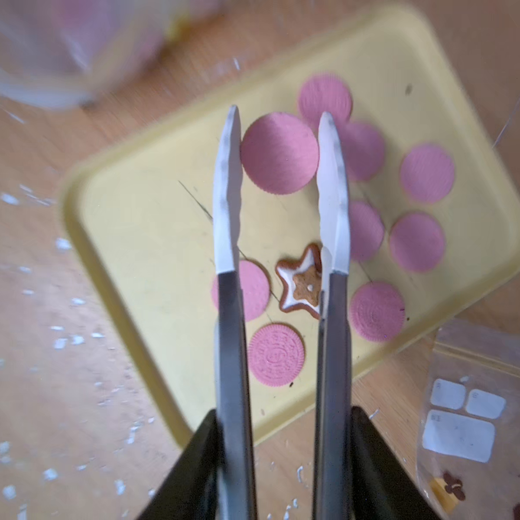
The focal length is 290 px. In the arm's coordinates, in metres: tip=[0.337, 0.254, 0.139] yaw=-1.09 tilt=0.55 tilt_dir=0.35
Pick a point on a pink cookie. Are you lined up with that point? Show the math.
Pink cookie: pixel (294, 163)
Where the gripper would land: (266, 344)
Error right in the image ≈ 0.008 m
Error up in the image ≈ 0.091 m
Image right, in the arm's axes = (cos(yaw), sin(yaw)) = (cos(-1.09), sin(-1.09)) = (0.462, -0.887)
Image up, in the arm's axes = (-sin(yaw), cos(yaw)) = (0.887, 0.462)
Move = error right × image right + error up × image up = 0.008 × (0.462, -0.887) + 0.091 × (0.887, 0.462) = (0.084, 0.035) m
Target = tip + move = (0.337, 0.254) + (0.084, 0.035) = (0.421, 0.289) m
Distance to move = √(0.084² + 0.035²) = 0.091 m
Lined up (within 0.02 m)? 0.091 ≥ 0.02, so no
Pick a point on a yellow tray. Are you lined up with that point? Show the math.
Yellow tray: pixel (138, 196)
Where the gripper would land: (266, 344)
Error right in the image ≈ -0.097 m
Error up in the image ≈ 0.102 m
Image right, in the arm's axes = (cos(yaw), sin(yaw)) = (cos(-1.09), sin(-1.09)) = (0.462, -0.887)
Image up, in the arm's axes = (-sin(yaw), cos(yaw)) = (0.887, 0.462)
Move = error right × image right + error up × image up = -0.097 × (0.462, -0.887) + 0.102 × (0.887, 0.462) = (0.046, 0.133) m
Target = tip + move = (0.337, 0.254) + (0.046, 0.133) = (0.383, 0.387) m
Distance to move = √(0.046² + 0.133²) = 0.141 m
Lined up (within 0.02 m)? 0.141 ≥ 0.02, so no
